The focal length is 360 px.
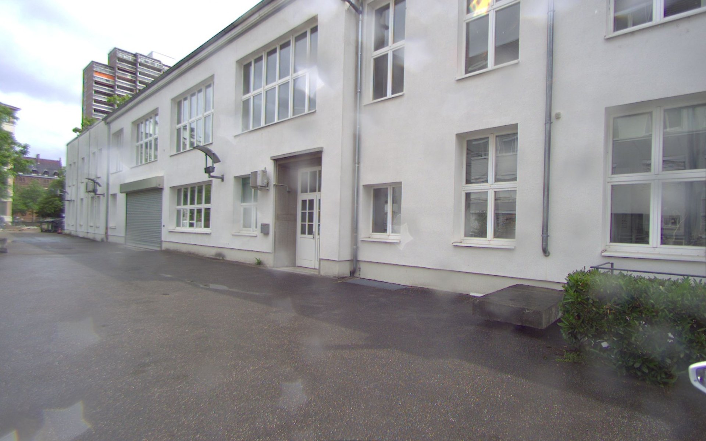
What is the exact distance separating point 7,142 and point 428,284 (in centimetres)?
5676

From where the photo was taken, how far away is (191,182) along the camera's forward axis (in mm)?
17048

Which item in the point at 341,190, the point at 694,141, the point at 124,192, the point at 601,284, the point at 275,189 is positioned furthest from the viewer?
the point at 124,192

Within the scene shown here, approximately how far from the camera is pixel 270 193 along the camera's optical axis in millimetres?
11997

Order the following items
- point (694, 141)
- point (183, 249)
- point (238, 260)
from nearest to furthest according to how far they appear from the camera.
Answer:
point (694, 141) → point (238, 260) → point (183, 249)

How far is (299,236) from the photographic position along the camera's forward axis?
12.3 m

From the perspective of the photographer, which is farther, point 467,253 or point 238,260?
point 238,260

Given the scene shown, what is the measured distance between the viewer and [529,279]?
705cm

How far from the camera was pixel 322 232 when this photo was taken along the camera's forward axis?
10.2 metres

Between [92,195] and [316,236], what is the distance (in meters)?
26.0

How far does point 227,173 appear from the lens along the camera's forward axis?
14018mm

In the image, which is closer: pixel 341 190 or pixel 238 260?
pixel 341 190

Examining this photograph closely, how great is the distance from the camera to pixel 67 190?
35925mm

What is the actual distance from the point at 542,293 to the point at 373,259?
420 centimetres

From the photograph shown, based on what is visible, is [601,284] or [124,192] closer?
[601,284]

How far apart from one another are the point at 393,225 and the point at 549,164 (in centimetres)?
454

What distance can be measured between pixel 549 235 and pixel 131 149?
24420 mm

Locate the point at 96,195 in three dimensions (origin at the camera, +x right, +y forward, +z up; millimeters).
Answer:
(-20192, 28176, 2043)

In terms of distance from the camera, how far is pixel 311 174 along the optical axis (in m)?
13.3

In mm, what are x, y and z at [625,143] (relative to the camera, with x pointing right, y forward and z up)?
(5308, 7117, 1501)

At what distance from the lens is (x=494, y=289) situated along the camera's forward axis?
6.57 metres

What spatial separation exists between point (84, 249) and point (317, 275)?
44.9ft

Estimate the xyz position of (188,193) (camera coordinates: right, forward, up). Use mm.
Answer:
(-8059, 17389, 1376)
